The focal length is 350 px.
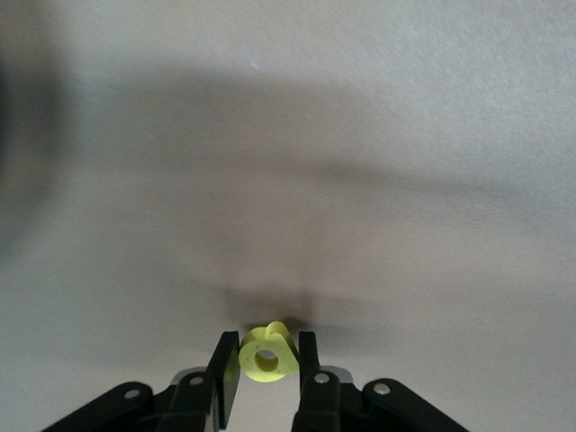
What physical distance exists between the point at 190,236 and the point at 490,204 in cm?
12.2

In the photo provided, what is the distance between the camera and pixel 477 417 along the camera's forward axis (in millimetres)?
175

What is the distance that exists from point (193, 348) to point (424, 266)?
11.4cm

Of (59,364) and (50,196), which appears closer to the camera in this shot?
(50,196)

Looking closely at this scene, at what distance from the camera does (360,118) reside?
0.416ft

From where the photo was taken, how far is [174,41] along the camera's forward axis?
121 millimetres

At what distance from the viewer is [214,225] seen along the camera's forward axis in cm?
14.5

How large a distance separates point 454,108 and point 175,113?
0.102 metres

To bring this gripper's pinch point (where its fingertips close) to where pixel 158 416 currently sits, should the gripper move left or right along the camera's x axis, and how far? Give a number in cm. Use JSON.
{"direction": "left", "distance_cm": 3.0}

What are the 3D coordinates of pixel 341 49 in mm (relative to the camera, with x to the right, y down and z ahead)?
(17, -58, 119)

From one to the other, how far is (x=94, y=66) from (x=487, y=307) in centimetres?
18.5

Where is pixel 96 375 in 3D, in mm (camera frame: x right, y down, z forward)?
(-101, 81, 179)

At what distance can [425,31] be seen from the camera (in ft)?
0.380

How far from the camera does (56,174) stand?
141 mm

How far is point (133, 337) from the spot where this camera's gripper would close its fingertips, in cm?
6.7

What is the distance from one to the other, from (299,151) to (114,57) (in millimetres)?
74

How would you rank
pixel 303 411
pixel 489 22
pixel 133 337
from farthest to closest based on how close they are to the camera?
pixel 133 337 → pixel 489 22 → pixel 303 411

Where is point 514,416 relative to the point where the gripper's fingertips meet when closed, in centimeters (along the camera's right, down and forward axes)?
(12.2, 3.6, 0.9)

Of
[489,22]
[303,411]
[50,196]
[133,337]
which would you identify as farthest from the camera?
[133,337]

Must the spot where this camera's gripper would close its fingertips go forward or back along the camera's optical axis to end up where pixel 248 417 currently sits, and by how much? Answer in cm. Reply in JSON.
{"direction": "forward", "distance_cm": 1.9}

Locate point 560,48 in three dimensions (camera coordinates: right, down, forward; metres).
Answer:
(0.090, -0.057, 0.115)

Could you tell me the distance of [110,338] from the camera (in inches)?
6.68

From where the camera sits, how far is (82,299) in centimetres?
16.2

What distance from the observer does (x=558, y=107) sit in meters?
0.122

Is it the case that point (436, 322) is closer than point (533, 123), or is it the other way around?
point (533, 123)
